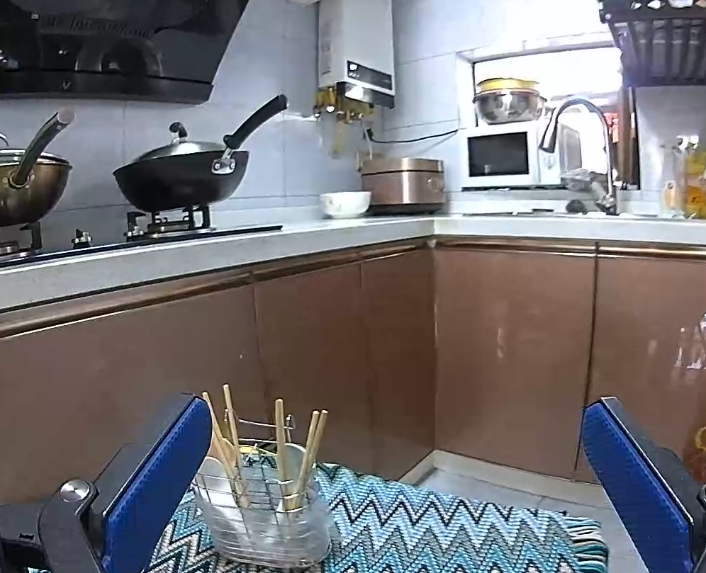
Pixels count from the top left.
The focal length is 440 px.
Would you say the point at 187,426 sits under 2 inches away from the camera?
Answer:
No
the point at 176,149 further from lens than the point at 122,491
Answer:
Yes
What's the depth of the point at 397,270 in this frame (inches)?
Answer:
It's 41.5 inches away.
What's farther from the viewpoint: the point at 665,236 or the point at 224,450?
Answer:
The point at 665,236, it's more distant.
From the viewpoint of this shot, is the point at 81,402 under 30 inches away?
Answer:
Yes
